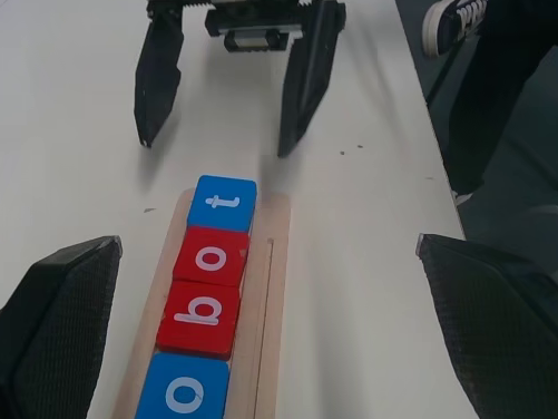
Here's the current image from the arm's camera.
Operator: Jaw opening for the red letter block at <198, 322> in cm?
Robot: 3.1 cm
Operator: For this image, determine the depth of the red letter block at <198, 322>. Use cm.
Robot: 18.1 cm
